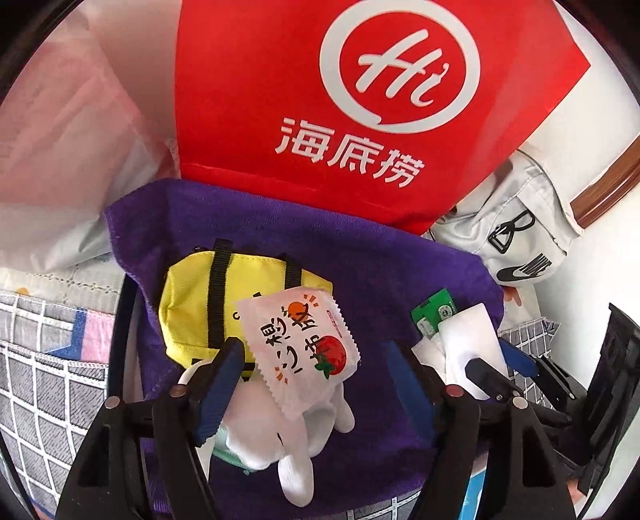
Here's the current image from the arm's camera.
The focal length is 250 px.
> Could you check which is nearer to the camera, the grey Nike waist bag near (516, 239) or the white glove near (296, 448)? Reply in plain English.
Looking at the grey Nike waist bag near (516, 239) and the white glove near (296, 448), what sits nearer the lens is the white glove.
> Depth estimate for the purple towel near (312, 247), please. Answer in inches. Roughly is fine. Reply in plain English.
The estimated depth of the purple towel near (312, 247) from the camera is 7 in.
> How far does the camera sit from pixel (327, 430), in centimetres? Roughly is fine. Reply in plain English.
Looking through the camera, pixel (327, 430) is about 13 cm away.
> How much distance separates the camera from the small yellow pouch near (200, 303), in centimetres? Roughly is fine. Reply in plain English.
In camera coordinates, the small yellow pouch near (200, 303) has a depth of 13 cm.
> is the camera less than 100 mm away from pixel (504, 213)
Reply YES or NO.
NO.
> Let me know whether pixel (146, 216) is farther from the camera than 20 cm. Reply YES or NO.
NO.
